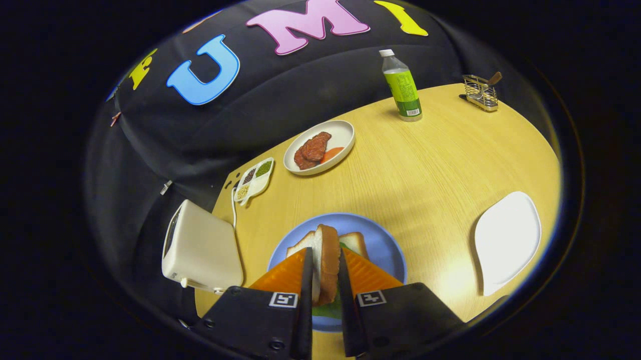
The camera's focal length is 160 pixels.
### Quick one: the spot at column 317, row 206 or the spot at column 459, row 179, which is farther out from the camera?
spot at column 317, row 206

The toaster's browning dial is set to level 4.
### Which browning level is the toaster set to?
Level 4

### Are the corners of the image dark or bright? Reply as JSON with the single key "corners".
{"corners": "dark"}

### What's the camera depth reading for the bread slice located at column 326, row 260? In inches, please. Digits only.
4.3

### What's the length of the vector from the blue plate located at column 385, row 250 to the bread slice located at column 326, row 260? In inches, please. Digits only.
4.4

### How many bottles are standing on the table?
There is one bottle on the table.

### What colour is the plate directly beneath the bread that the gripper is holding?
Blue

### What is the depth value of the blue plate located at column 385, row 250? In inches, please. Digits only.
7.2

